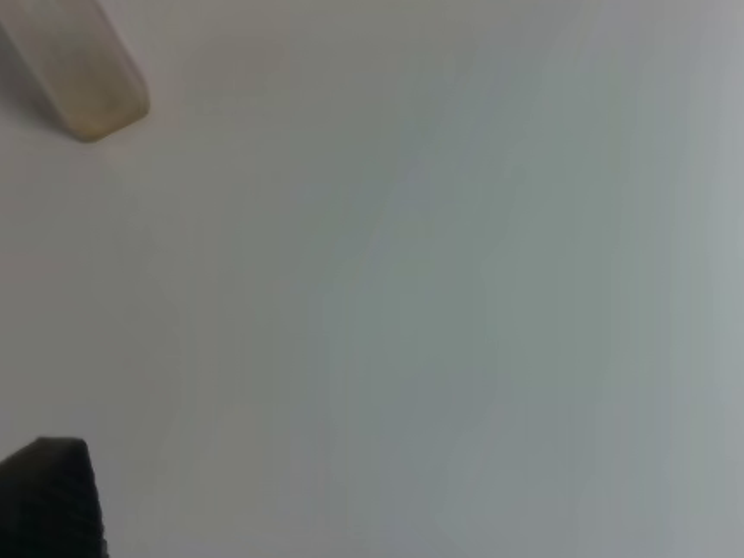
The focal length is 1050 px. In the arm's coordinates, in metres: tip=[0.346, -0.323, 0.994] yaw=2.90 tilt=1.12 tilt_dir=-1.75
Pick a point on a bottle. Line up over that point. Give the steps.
Bottle: at (54, 16)
Where the gripper would land: below the picture
Gap right in the picture ≈ -0.225 m
Gap up in the picture ≈ 0.356 m
Picture right, in the arm's axes = (cos(yaw), sin(yaw)) = (cos(2.90), sin(2.90)) = (-0.971, 0.239)
Picture up, in the arm's axes = (-sin(yaw), cos(yaw)) = (-0.239, -0.971)
Move = gap right · picture right + gap up · picture up = -0.225 · (-0.971, 0.239) + 0.356 · (-0.239, -0.971) = (0.133, -0.399) m
Goal = tip + move = (0.346, -0.323) + (0.133, -0.399) = (0.479, -0.722) m
Distance to move = √(0.133² + (-0.399)²) = 0.421 m
Lined up before moving (within 0.02 m)? 0.421 ≥ 0.02, so no
